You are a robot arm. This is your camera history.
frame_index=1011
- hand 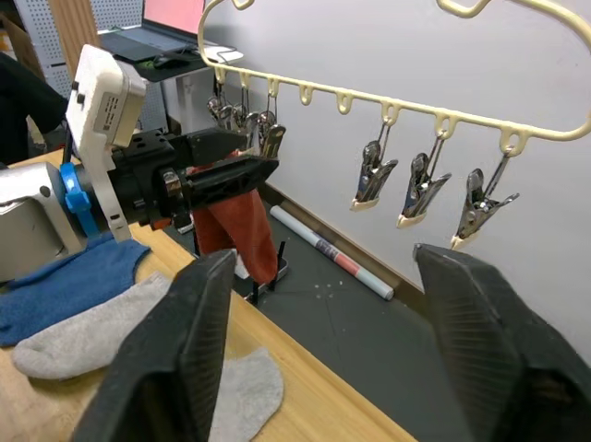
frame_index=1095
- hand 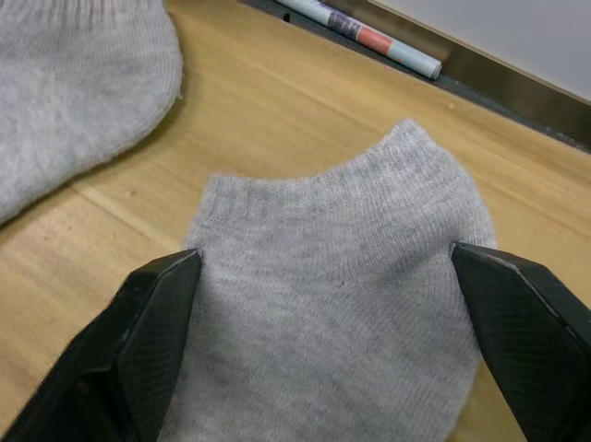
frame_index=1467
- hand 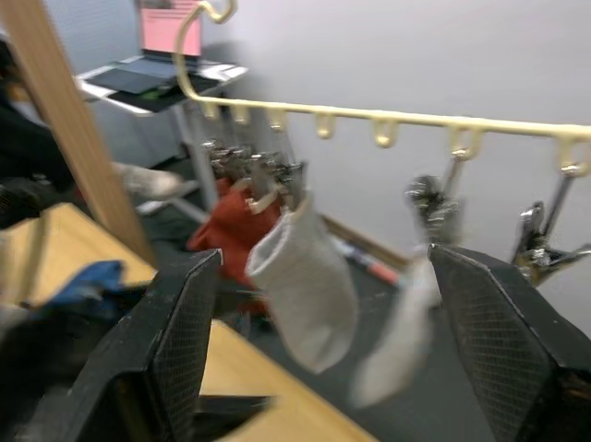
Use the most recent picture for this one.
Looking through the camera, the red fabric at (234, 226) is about two hundred seventy-eight millimetres away.
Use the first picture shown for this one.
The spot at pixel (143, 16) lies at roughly one thousand three hundred fifty millimetres from the camera.
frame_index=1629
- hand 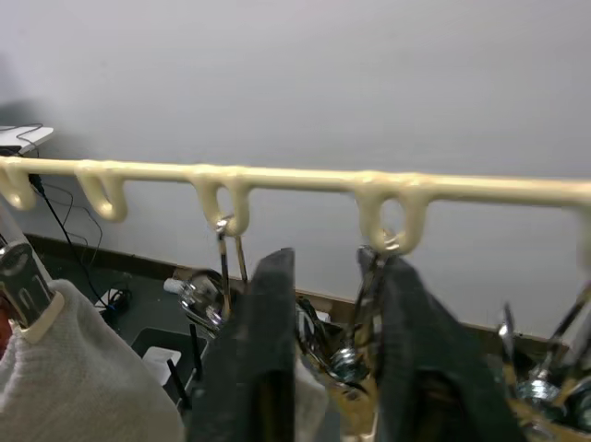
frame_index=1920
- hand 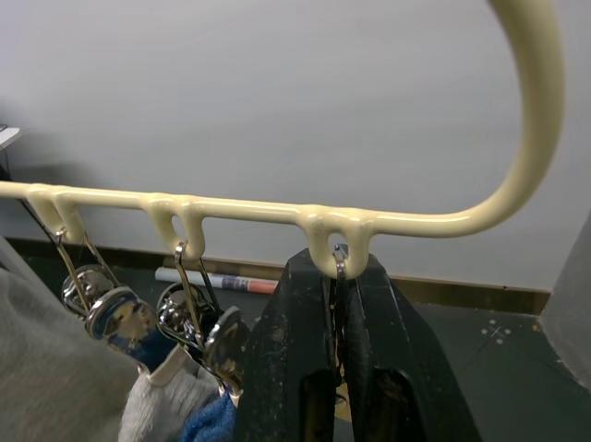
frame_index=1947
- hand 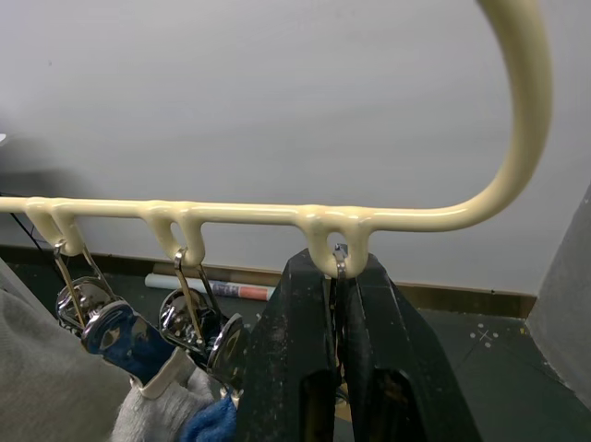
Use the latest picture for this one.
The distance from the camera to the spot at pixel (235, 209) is eighty-two millimetres.
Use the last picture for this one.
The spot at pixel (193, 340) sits one hundred five millimetres from the camera.
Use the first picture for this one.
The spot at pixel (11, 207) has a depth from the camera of one hundred ninety-two millimetres.
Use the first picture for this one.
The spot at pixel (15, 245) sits one hundred ninety-nine millimetres from the camera.
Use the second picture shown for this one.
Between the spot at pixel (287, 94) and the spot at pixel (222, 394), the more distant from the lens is the spot at pixel (287, 94).
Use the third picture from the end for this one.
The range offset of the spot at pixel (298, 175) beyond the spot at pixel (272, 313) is twenty-one millimetres.
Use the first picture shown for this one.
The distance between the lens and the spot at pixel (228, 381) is three hundred thirty-one millimetres.
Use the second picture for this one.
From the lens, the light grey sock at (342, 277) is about ninety-nine millimetres away.
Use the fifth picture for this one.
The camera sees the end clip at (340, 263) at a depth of eighty millimetres.
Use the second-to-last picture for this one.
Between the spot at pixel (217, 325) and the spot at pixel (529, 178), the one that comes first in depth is the spot at pixel (529, 178).
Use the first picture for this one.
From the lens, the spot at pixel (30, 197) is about one hundred ninety-nine millimetres away.
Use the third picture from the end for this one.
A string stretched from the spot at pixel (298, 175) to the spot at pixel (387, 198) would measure twenty-three millimetres.
